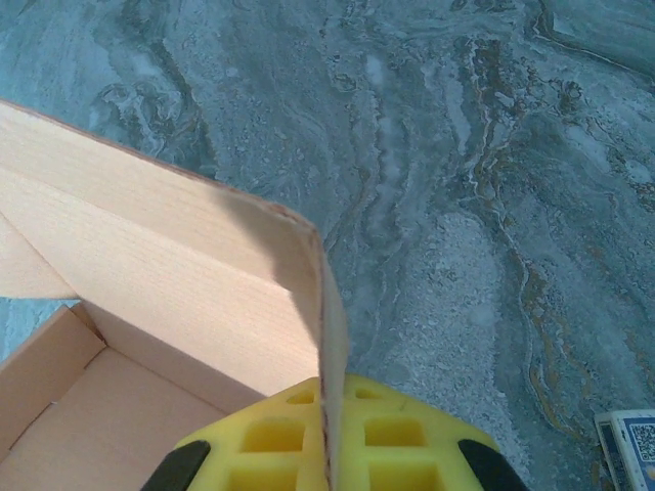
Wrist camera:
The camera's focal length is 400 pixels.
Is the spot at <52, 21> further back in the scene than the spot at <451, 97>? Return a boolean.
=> true
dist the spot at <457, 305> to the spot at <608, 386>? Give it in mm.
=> Straight-line distance, the spot at <457, 305> to the spot at <608, 386>: 78 mm.
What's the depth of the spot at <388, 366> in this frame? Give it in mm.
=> The spot at <388, 366> sits 205 mm from the camera.
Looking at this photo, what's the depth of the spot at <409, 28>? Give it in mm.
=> Looking through the camera, the spot at <409, 28> is about 321 mm away.
